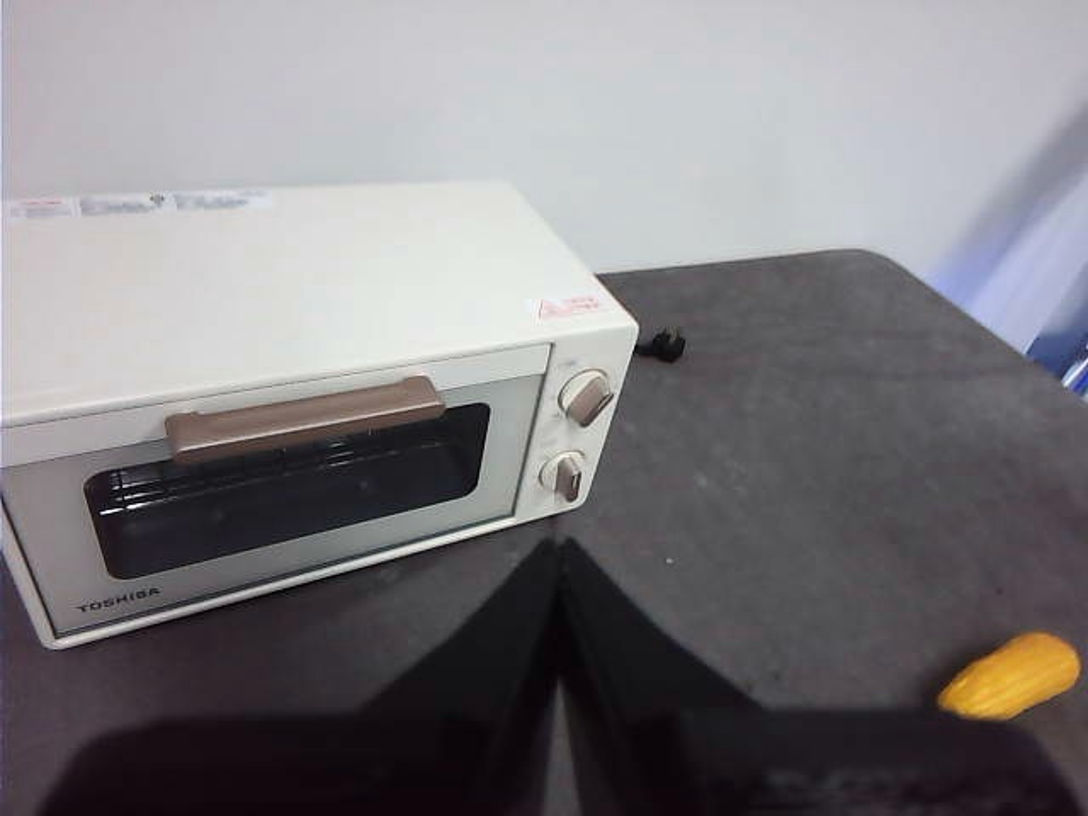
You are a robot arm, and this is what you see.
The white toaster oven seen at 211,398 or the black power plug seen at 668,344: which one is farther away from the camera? The black power plug.
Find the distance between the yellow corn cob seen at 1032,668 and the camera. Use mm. 545 mm.
